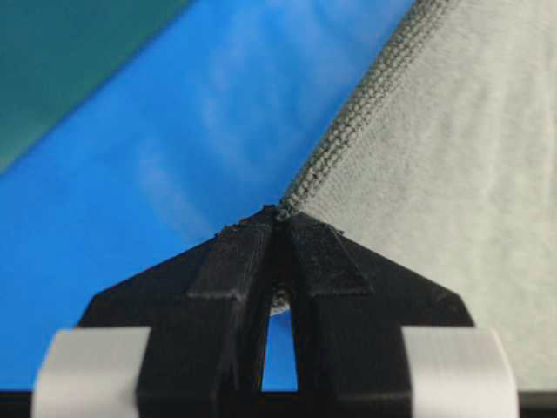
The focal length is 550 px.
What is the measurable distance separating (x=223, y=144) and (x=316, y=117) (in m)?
0.077

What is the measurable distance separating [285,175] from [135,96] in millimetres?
130

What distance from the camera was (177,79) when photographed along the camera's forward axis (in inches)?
16.95

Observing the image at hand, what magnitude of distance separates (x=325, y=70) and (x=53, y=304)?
27.0cm

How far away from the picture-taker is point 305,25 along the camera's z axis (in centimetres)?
45.3

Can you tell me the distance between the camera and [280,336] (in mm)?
380

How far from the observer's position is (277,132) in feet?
1.406

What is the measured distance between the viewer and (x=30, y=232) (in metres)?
0.390

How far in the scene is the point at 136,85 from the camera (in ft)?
1.396

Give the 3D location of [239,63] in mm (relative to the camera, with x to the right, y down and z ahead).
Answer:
(-23, -113, 439)

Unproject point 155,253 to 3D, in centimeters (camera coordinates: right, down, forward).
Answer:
(-8.1, 3.5, 39.6)

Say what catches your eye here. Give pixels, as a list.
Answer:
- towel [435, 158]

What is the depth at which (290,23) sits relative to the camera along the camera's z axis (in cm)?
45.2

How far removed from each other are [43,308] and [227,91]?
20.8 cm

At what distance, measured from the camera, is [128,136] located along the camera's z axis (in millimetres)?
415
